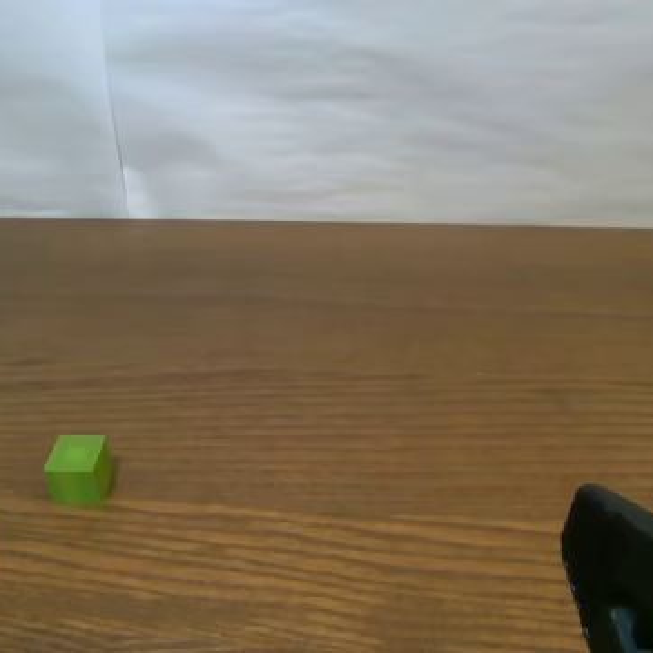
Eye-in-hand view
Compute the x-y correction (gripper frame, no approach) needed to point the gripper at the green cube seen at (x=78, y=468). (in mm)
Go 102 millimeters left and 133 millimeters down.
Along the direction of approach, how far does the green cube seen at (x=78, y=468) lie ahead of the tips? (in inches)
Something like 6.3 inches.
